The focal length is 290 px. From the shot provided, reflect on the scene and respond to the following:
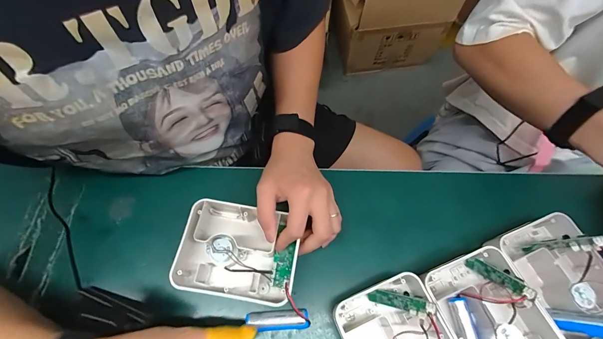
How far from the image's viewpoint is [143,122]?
27.4cm

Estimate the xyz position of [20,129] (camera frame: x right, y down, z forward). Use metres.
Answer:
(-0.216, -0.031, 0.221)

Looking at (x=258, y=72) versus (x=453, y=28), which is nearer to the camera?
(x=258, y=72)

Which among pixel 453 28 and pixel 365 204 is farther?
pixel 453 28

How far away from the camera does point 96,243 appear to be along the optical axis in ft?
1.140

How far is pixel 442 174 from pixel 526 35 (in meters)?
0.204

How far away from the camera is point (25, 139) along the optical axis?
229 mm

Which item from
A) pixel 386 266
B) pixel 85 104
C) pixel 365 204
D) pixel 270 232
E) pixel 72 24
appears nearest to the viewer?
pixel 72 24

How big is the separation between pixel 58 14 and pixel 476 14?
475mm

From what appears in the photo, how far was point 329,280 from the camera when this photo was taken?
1.144ft

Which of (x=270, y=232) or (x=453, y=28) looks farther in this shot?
(x=453, y=28)

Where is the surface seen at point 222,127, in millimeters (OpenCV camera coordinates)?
(-98, -52, 358)

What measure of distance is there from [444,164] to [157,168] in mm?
549

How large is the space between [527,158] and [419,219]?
0.346 m

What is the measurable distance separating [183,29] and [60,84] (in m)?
0.098

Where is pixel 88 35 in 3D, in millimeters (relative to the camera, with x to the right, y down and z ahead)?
(-146, -92, 198)

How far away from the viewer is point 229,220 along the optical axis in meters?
0.361

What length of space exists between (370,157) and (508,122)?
262mm

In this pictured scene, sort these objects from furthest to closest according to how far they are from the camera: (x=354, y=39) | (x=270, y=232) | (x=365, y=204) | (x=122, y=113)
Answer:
(x=354, y=39) > (x=365, y=204) > (x=270, y=232) > (x=122, y=113)

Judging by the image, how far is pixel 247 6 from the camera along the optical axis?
0.263 metres

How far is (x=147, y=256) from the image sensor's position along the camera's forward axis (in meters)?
0.357

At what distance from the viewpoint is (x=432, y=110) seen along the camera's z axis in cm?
117.7

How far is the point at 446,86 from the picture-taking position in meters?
0.670
